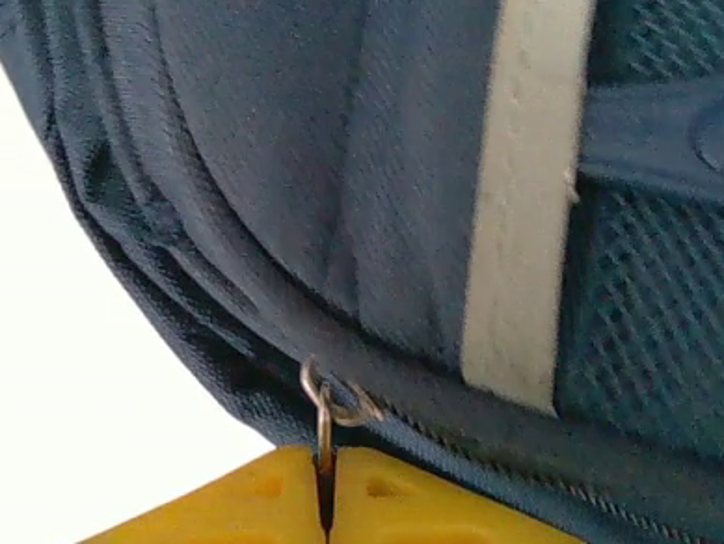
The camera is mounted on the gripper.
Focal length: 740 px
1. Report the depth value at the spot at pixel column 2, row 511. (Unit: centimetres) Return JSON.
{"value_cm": 20.7}
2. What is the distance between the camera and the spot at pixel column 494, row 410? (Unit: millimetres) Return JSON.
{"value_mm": 81}
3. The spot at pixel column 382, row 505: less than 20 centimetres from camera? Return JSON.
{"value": true}
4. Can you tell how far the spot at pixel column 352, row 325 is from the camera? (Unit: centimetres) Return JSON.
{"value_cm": 9.0}
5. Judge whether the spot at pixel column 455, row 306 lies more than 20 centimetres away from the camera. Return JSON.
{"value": false}
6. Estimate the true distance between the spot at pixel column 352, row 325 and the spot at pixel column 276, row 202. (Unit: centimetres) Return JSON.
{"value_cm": 1.8}
